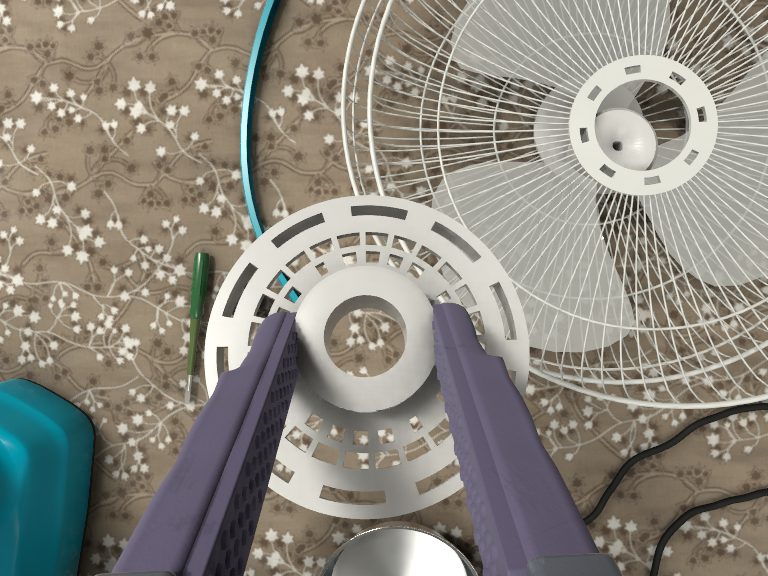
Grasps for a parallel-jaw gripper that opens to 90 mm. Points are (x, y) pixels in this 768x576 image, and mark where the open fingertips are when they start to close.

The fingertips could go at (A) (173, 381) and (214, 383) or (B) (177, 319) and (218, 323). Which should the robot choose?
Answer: B

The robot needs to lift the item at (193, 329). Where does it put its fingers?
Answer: [[180, 325], [213, 329]]

